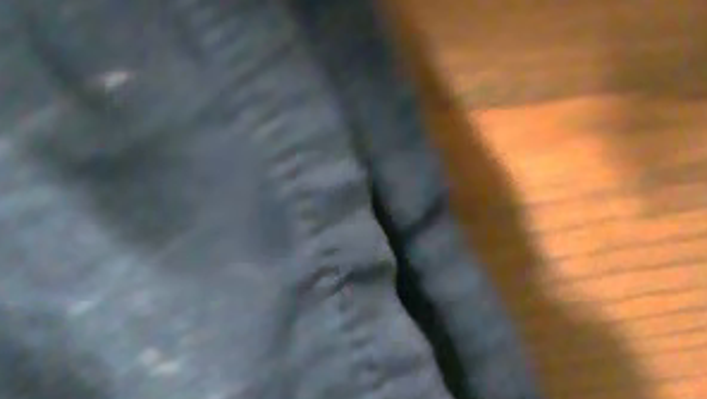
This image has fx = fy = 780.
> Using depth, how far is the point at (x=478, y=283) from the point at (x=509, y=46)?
4.3 centimeters.
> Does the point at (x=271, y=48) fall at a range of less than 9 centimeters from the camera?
Nope.
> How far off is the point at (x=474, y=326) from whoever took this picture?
14.6 centimeters.
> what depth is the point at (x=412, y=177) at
13.7 centimeters.
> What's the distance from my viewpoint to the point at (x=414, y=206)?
13.9 centimeters.
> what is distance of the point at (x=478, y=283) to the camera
14.3 centimeters.
